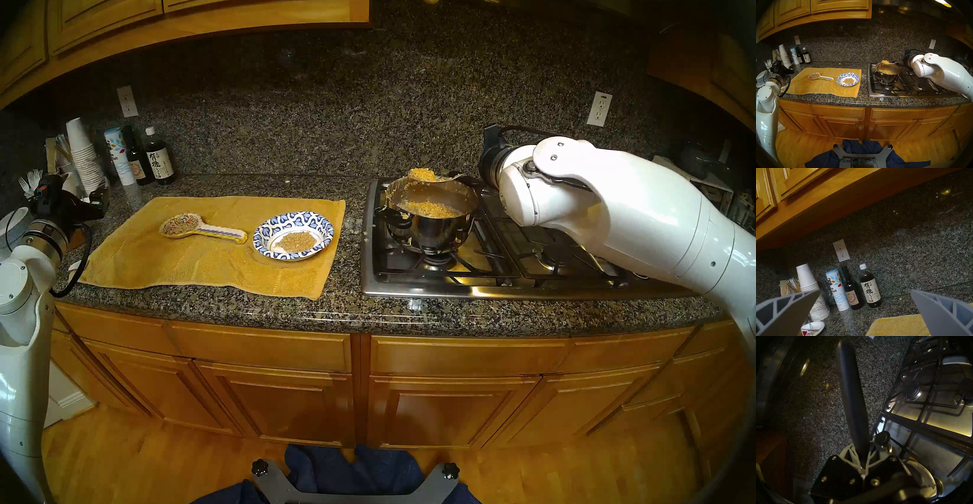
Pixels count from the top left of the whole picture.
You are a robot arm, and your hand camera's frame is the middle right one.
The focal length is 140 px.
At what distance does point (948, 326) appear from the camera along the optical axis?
6.8 centimetres

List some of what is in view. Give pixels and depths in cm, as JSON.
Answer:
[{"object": "bottles", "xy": [869, 287], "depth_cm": 61.5}]

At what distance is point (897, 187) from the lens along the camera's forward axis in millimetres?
523

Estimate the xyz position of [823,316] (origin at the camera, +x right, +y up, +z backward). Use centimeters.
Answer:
(-20.1, -32.0, -67.4)

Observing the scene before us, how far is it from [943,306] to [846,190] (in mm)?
412

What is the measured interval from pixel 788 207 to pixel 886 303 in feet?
1.847

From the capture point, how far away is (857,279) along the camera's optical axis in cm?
73.0

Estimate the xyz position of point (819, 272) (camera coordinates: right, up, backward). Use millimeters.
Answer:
(-263, -121, -813)

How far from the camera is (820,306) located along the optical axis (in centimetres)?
67.6

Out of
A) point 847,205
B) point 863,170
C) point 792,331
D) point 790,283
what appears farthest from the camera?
point 790,283

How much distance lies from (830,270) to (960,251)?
0.639 meters

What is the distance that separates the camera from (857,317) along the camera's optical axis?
0.590m

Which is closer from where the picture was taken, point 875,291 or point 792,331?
point 792,331

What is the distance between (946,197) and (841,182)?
419mm

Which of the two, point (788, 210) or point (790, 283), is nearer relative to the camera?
point (788, 210)

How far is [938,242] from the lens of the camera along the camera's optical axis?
0.571m

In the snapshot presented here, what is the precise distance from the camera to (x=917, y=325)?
40.1cm

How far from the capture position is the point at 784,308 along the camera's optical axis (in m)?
0.074
